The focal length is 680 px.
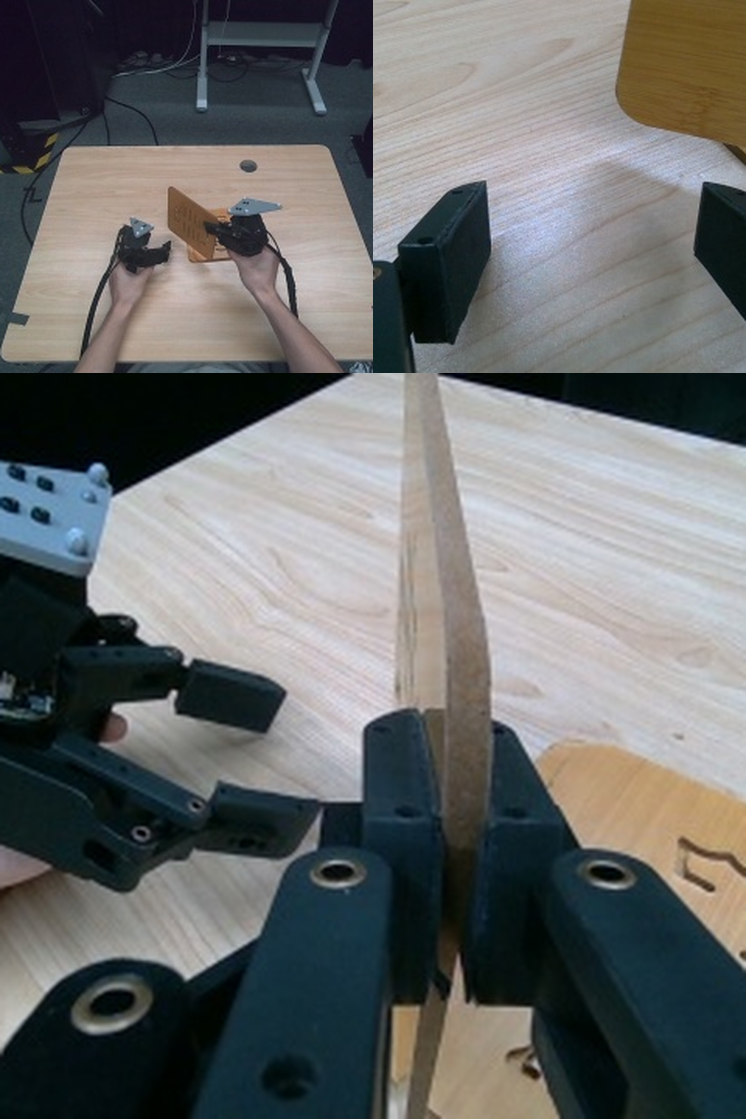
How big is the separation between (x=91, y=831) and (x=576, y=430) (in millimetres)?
392

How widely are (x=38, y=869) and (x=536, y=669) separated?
0.673ft

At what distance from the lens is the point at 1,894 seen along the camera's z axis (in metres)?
0.251

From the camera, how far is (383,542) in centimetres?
37.5

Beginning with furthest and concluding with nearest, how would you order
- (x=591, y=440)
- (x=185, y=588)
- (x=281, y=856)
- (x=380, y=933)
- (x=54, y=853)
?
(x=591, y=440)
(x=185, y=588)
(x=281, y=856)
(x=54, y=853)
(x=380, y=933)

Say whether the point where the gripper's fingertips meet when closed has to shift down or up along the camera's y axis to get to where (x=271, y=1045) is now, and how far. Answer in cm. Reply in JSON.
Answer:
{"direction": "down", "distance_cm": 1.6}

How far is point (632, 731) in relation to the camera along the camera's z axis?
0.261 m

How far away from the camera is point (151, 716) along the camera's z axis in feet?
1.013

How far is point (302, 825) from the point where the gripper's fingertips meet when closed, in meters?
0.115

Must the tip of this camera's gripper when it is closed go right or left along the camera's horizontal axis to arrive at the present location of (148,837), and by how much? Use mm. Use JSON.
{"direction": "left", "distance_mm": 72}

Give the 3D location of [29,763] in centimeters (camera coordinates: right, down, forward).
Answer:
(-9.0, 0.4, 17.6)

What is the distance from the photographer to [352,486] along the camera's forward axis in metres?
0.422

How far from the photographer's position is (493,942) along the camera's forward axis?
8.1 centimetres

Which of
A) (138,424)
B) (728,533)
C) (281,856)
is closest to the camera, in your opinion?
(281,856)

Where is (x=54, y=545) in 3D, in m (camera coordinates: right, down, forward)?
(-0.075, -0.047, 0.159)

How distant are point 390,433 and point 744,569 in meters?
0.258

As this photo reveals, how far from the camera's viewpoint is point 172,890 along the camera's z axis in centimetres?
24.3

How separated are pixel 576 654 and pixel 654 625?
0.127ft

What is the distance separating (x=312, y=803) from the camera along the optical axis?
226 mm

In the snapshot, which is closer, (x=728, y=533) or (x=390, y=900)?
(x=390, y=900)

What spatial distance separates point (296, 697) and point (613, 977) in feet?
0.833

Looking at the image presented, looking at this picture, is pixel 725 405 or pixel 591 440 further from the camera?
pixel 725 405

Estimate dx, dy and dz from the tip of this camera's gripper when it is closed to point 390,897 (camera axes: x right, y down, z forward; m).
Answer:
(-0.008, 0.009, -0.042)

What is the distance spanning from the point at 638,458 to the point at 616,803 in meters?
0.260

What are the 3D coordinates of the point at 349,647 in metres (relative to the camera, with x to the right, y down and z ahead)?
(-0.011, -0.046, 0.320)

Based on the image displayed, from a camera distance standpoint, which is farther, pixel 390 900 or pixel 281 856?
pixel 281 856

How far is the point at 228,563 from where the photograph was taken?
0.383 meters
